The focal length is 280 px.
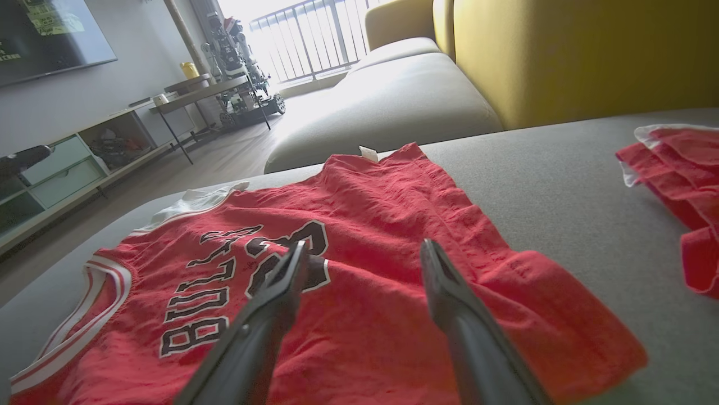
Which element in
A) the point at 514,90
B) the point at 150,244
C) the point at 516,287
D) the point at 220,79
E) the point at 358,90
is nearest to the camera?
the point at 516,287

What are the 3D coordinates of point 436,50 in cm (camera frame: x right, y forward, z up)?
(42.6, 153.3, 97.3)

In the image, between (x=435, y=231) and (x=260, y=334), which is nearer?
(x=260, y=334)

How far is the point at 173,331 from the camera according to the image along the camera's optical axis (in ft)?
0.728

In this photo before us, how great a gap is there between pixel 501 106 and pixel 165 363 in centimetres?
70.9

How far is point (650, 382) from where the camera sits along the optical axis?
12.1 cm

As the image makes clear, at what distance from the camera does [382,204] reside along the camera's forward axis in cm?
26.6

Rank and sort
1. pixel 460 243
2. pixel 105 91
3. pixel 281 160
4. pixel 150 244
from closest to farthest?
pixel 460 243 → pixel 150 244 → pixel 281 160 → pixel 105 91

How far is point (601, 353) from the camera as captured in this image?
12.8cm

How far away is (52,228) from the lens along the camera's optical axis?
185.5 centimetres

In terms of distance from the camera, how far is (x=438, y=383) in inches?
5.79

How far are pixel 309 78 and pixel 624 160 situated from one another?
13.804 ft

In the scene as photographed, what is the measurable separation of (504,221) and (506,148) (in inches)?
6.00

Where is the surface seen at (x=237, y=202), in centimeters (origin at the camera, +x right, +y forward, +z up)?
(-16.3, 36.7, 3.0)

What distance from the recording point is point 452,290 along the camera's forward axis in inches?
3.20

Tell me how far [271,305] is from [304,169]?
0.407 meters

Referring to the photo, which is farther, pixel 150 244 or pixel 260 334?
pixel 150 244

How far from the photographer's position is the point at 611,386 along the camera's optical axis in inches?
4.79

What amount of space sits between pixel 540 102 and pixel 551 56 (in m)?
0.073

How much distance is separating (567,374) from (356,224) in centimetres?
18.4

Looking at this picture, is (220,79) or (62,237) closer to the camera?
(62,237)

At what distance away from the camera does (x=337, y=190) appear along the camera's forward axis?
313mm

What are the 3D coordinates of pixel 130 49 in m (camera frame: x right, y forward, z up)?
(-2.174, 2.512, 1.665)
